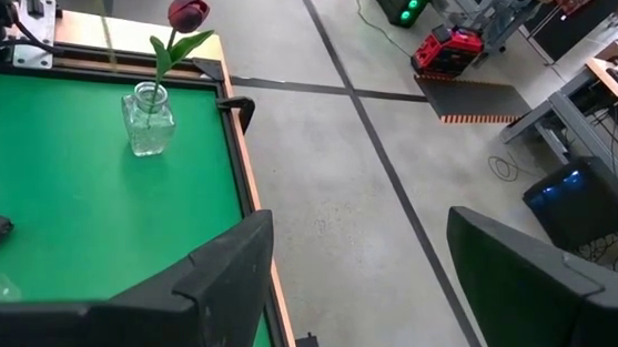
**How far is point 492,150 away from point 437,4 in feet?**
5.4

**How far back from the lens is point 161,213 in feet?**
1.9

**Compute the depth difference, point 293,104 minus point 171,310. Measure in feet.**
6.9

**Tell me whether point 492,150 is closer to the camera than point 132,224. (Y/N)**
N.

**What's the distance to point 545,109 from the camera position in feet?**
8.7

**i need the depth for point 437,4
Measure in feet.**
11.4

